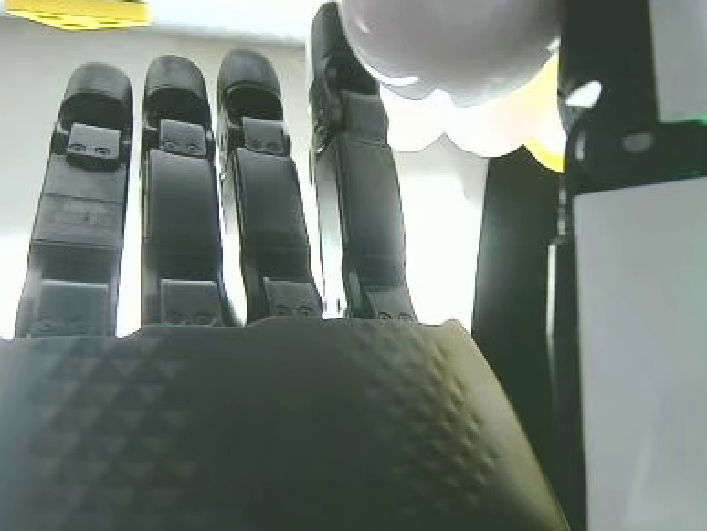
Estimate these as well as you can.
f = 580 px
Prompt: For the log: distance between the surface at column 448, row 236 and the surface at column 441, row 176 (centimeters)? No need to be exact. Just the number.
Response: 5

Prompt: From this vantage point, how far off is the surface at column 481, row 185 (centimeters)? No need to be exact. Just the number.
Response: 50

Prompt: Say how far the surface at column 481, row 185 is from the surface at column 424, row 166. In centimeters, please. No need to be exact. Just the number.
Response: 6

